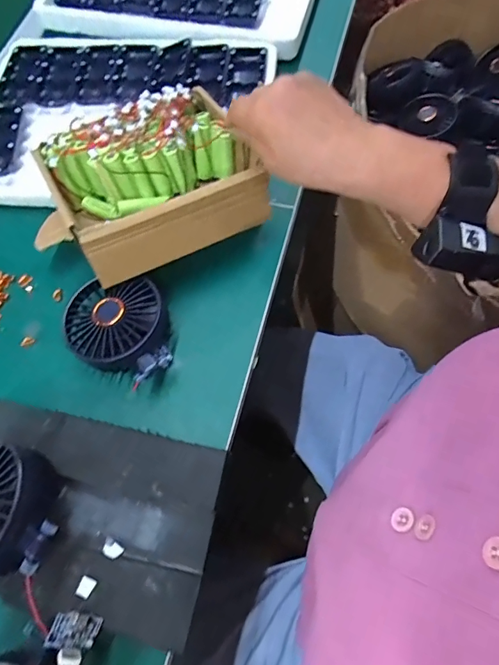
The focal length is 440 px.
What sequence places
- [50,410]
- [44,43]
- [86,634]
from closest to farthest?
[86,634] → [50,410] → [44,43]

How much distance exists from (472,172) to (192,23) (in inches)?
15.34

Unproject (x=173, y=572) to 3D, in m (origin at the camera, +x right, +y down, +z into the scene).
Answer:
(-0.053, 0.169, 0.306)

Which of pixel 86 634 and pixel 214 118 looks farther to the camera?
pixel 214 118

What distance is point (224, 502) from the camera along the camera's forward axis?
3.248 ft

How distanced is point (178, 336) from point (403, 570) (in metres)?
0.271

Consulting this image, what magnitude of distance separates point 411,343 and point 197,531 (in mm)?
401

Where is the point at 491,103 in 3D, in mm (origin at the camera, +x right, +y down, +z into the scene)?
(354, -335, 639)

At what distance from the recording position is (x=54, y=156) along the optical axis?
0.384m

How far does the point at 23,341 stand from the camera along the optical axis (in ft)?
1.329

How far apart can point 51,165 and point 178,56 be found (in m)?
0.224

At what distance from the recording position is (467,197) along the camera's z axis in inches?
12.60

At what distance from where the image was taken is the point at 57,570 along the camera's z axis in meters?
0.308

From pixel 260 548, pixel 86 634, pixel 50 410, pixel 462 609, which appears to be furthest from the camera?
pixel 260 548

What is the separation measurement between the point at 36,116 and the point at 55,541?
446 millimetres

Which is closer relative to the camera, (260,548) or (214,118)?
(214,118)

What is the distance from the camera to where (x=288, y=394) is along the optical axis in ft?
2.001

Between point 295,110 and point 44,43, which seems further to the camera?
point 44,43

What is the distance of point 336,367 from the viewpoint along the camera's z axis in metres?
0.586

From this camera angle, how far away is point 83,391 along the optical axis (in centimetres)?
38.8

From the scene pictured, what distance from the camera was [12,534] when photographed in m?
0.270

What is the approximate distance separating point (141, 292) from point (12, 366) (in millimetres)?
145

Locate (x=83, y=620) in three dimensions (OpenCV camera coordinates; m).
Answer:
(-0.109, 0.189, 0.286)
